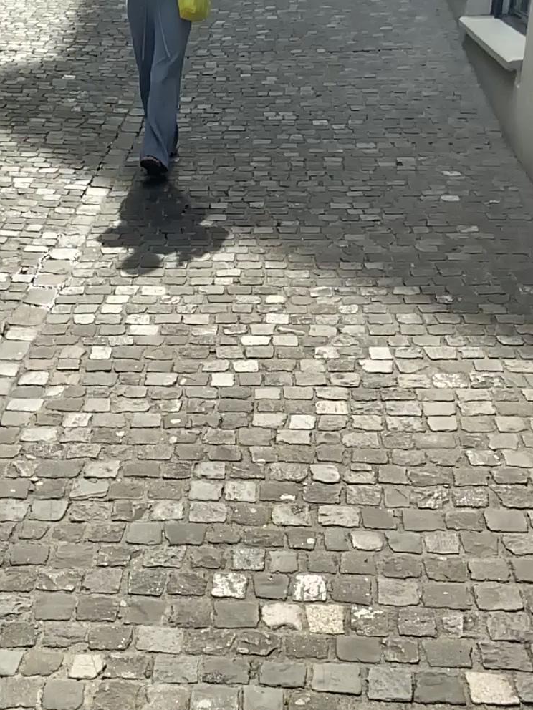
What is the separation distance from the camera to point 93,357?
379cm

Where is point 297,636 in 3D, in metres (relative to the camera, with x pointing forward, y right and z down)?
(2.43, 0.07, 0.60)

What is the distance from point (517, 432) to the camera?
3334 millimetres

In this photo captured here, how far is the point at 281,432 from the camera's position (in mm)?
3321

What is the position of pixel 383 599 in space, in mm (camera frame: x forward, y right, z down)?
(2572, 261, 547)

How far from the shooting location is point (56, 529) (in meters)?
2.81

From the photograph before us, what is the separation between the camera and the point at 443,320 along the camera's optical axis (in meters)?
4.13

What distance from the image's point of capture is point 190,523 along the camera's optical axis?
2.85 metres

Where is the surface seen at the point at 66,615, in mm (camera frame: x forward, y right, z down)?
(2480, -440, 574)

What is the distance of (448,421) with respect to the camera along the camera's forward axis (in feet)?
11.1

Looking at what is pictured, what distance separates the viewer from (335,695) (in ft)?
7.39

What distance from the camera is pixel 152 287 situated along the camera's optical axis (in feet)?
14.4
